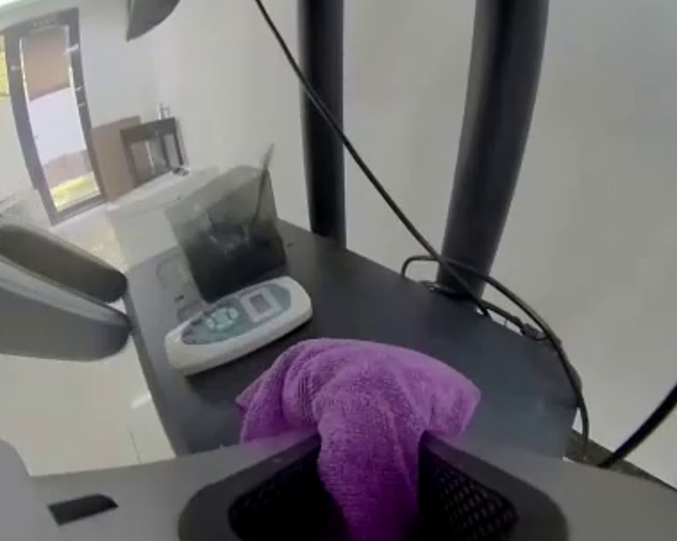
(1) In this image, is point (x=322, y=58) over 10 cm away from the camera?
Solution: Yes.
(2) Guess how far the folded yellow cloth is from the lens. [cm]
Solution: No folded yellow cloth in view, so I can't say.
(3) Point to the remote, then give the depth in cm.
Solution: (x=234, y=324), 19.6 cm
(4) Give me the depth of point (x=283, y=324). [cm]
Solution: About 19.8 cm.
